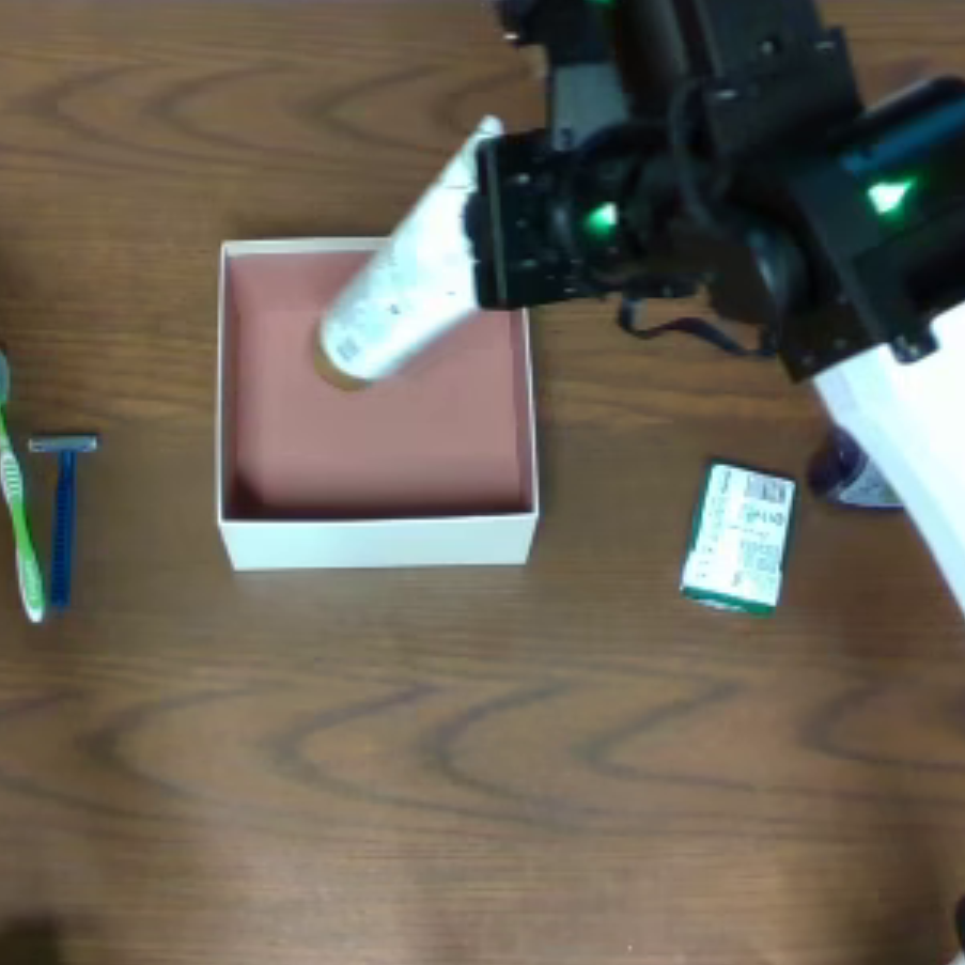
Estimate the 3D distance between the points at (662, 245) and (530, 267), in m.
0.067
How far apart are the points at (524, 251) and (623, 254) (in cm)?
4.4
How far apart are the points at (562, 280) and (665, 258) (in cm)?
6.4
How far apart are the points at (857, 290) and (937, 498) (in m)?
0.071
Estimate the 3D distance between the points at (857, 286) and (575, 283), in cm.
18.1
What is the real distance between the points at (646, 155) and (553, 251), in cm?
6.3
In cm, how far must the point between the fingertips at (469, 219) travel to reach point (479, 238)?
1.9
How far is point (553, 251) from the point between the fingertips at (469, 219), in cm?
10.3
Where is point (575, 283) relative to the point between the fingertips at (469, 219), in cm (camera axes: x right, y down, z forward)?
3.5, 4.3, -8.7
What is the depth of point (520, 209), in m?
0.560
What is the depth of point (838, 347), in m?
0.425
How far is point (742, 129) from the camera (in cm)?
45.4
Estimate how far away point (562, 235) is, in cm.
55.9
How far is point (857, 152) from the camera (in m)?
0.415
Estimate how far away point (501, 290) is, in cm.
56.1
